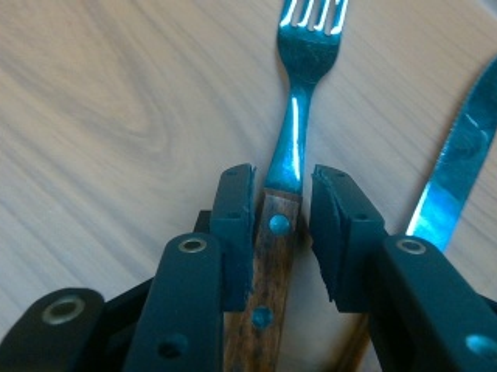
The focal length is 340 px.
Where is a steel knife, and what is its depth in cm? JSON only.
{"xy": [463, 155], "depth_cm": 11.9}
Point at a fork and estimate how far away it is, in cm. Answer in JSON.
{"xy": [305, 86], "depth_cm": 12.0}
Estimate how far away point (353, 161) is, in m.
0.119
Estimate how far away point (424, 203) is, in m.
0.113
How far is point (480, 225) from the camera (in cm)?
11.9
